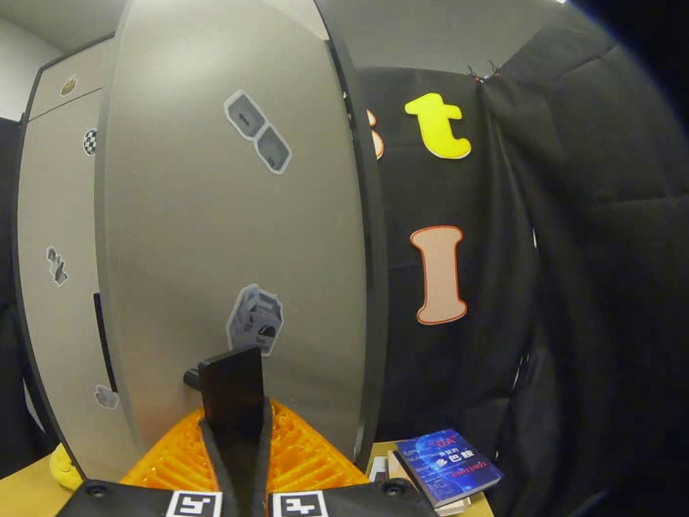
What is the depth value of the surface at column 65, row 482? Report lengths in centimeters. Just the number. 33.4
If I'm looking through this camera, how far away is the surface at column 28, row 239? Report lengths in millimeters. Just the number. 285
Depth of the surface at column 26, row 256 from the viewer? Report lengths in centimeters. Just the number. 28.4
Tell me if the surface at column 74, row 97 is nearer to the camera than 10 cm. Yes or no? no
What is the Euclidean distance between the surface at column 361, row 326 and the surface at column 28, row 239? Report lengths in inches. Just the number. 19.2
